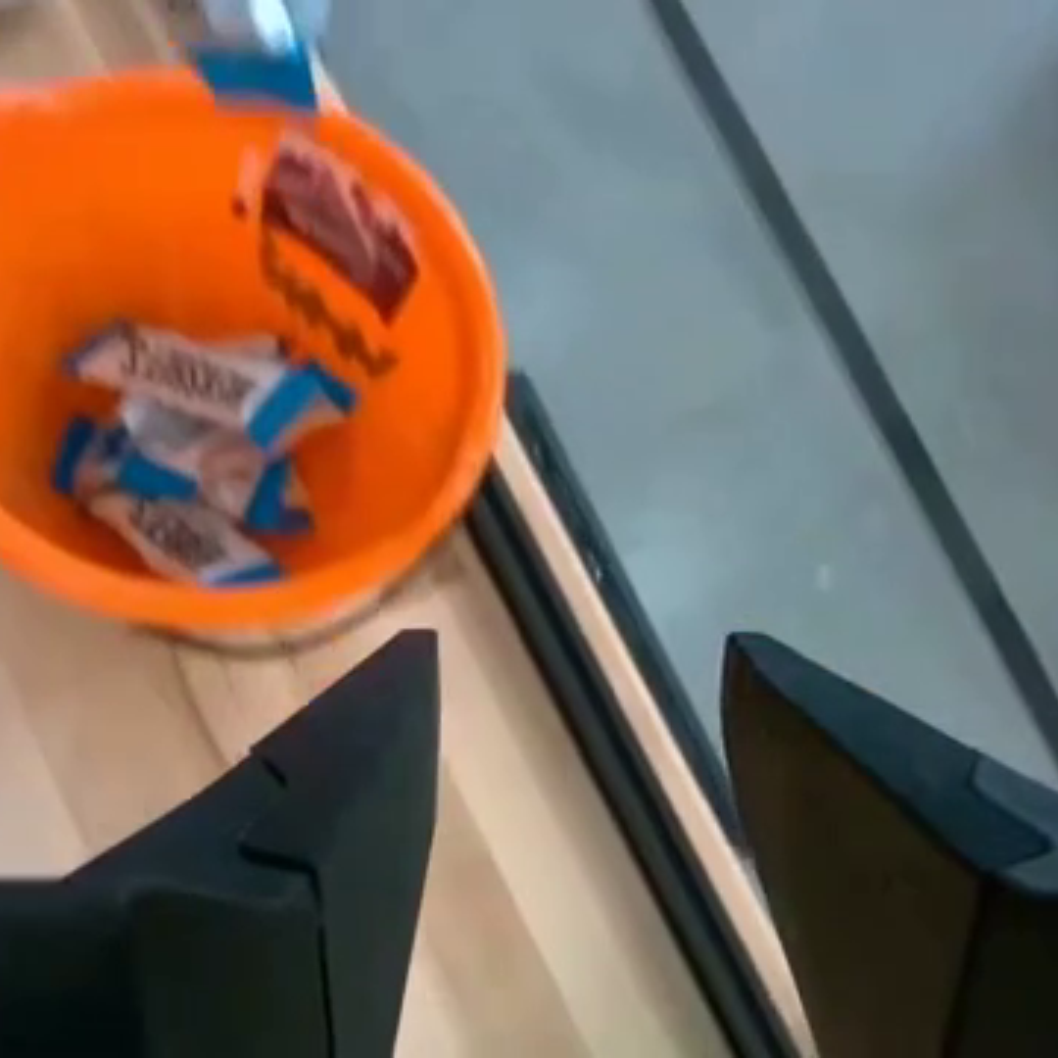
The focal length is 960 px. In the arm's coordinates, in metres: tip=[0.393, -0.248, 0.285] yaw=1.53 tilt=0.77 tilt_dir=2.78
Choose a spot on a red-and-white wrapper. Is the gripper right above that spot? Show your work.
Red-and-white wrapper: at (339, 242)
Going straight down, the gripper lands at: (319, 823)
Error right in the image ≈ -0.020 m (as if seen from straight overhead; perspective puts the point's pixel right of the landing spot)
Error up in the image ≈ 0.188 m
Image right, in the arm's axes = (cos(yaw), sin(yaw)) = (cos(1.53), sin(1.53)) = (0.041, 0.999)
Image up, in the arm's axes = (-sin(yaw), cos(yaw)) = (-0.999, 0.041)
Move = error right × image right + error up × image up = -0.020 × (0.041, 0.999) + 0.188 × (-0.999, 0.041) = (-0.189, -0.012) m
Goal = tip + move = (0.393, -0.248) + (-0.189, -0.012) = (0.204, -0.260) m
Distance to move = √((-0.189)² + (-0.012)²) = 0.189 m
Lined up (within 0.02 m)? 0.189 ≥ 0.02, so no
